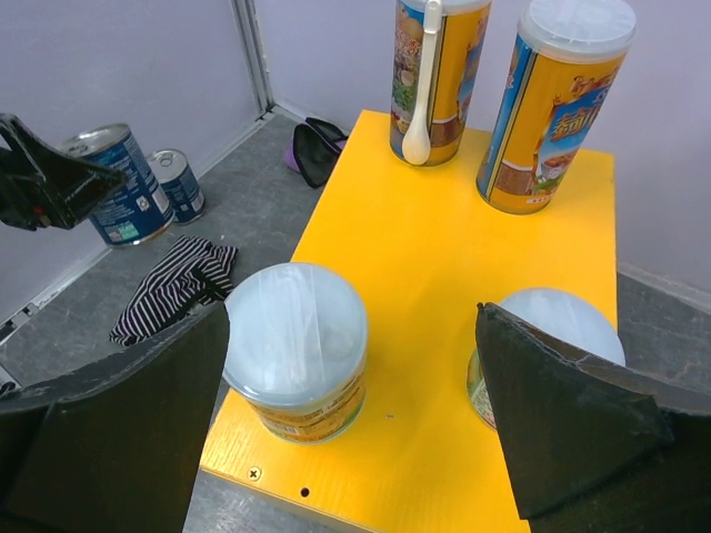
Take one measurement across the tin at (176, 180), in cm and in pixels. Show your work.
Real size ≈ 13.2 cm
Edge pixels: (163, 150), (195, 220)
Size in the image = √((195 - 163)² + (220 - 150)²) = 77 px
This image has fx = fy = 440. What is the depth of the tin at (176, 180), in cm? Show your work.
Depth = focal length × real size / size in the image = 440 × 13.2 / 77 = 75.4 cm
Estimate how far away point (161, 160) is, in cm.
75.4
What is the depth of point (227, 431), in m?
0.264
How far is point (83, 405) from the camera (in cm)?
7.0
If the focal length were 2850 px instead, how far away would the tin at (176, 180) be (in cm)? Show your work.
Depth = focal length × real size / size in the image = 2850 × 13.2 / 77 = 488.6 cm
